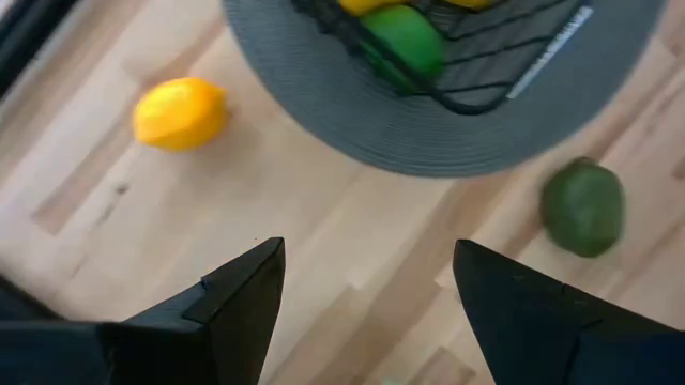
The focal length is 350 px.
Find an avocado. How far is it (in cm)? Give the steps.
Location: (582, 206)
Edge pixels: (582, 157), (582, 257)
Apparent size = 257 − 157 = 100 px
Physical size ≈ 7.8 cm
Depth = focal length × physical size ÷ apparent size = 350 × 7.8 ÷ 100 = 27.3 cm
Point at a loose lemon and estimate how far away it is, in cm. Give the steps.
Location: (180, 112)
Edge pixels: (133, 124), (227, 105)
Apparent size = √((227 − 133)² + (124 − 105)²) = 96 px
Physical size ≈ 6.6 cm
Depth = focal length × physical size ÷ apparent size = 350 × 6.6 ÷ 96 = 24.1 cm
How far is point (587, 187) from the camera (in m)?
0.259
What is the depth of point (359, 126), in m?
0.283
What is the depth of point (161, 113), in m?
0.236
